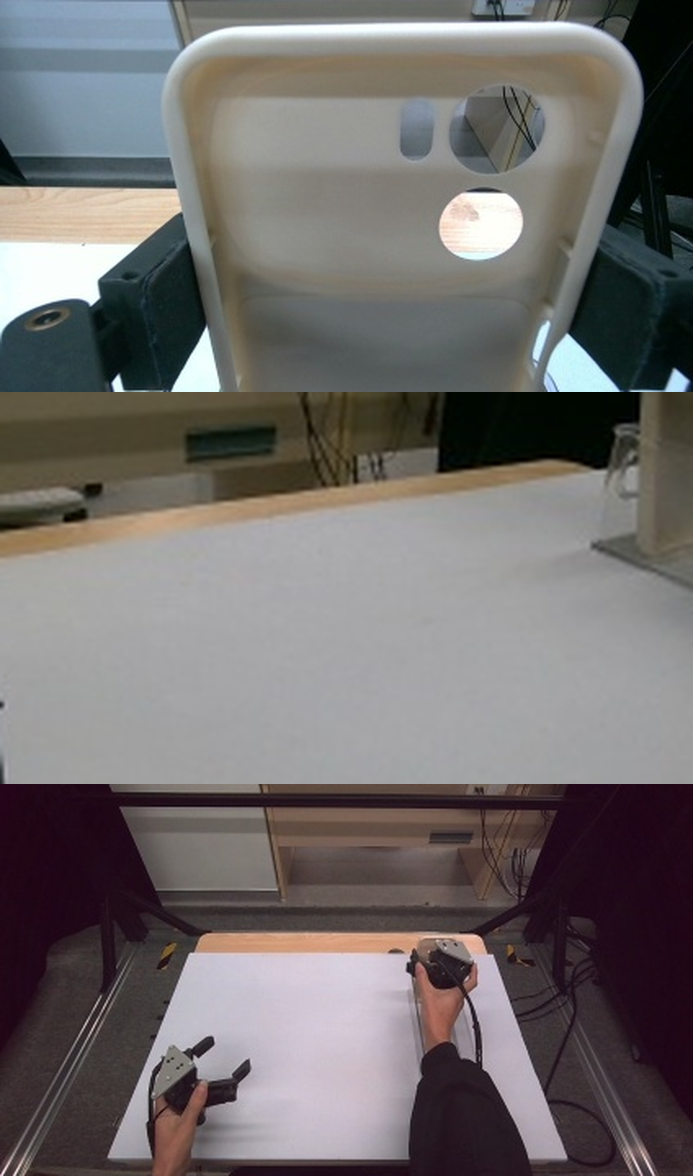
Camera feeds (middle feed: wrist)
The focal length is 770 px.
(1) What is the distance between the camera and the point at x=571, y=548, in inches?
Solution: 19.5 in or so.
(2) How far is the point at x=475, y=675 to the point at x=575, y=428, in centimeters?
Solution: approx 127.1 cm
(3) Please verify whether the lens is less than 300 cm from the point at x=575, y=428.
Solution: yes
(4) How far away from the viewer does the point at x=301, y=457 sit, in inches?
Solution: It's roughly 68.8 in from the lens.
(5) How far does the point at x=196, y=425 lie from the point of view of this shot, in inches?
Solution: Close to 61.9 in.
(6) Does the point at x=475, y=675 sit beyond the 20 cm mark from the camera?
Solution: yes
